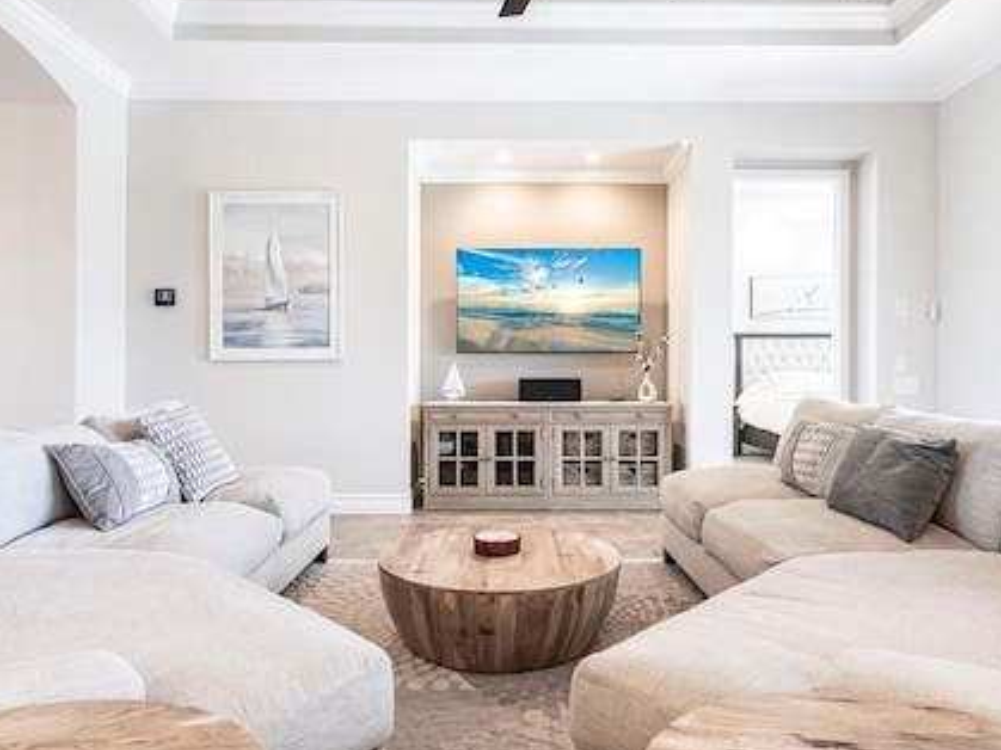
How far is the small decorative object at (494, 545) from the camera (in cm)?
242.2
